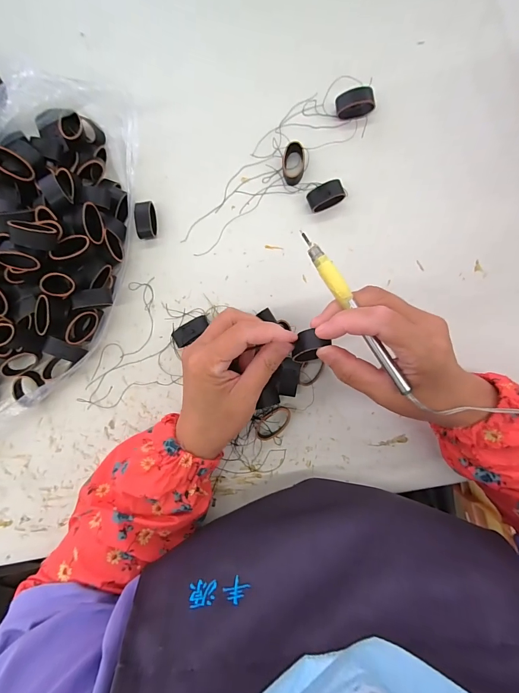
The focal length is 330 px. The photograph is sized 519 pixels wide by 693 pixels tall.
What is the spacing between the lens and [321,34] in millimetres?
372

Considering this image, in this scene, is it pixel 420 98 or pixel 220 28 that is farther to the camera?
pixel 220 28

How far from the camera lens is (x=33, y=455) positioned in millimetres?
369

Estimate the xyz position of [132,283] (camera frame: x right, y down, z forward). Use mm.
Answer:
(-144, -72, 375)

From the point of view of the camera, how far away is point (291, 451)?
0.348m

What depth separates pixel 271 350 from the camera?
0.863 ft

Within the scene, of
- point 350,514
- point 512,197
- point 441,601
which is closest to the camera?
point 441,601

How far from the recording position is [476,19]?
0.344m

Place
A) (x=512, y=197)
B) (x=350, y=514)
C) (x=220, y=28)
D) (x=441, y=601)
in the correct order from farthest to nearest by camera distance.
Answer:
(x=220, y=28), (x=512, y=197), (x=350, y=514), (x=441, y=601)

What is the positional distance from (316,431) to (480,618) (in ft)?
0.607

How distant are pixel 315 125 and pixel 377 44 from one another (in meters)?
0.106

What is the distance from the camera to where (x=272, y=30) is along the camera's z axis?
0.385 metres

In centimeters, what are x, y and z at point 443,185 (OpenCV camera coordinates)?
(19.3, -16.8, 34.6)

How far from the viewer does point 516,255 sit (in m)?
0.336

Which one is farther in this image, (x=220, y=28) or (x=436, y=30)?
(x=220, y=28)

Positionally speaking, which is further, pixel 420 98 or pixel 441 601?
pixel 420 98

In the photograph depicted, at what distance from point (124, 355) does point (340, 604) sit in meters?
0.300

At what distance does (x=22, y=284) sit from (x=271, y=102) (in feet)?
1.100

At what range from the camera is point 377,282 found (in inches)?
13.88

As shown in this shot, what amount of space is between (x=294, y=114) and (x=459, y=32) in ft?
0.610

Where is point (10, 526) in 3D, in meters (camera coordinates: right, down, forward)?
(-0.271, 0.196, 0.361)

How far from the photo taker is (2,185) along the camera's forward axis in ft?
1.126

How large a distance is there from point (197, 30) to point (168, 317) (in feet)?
1.139
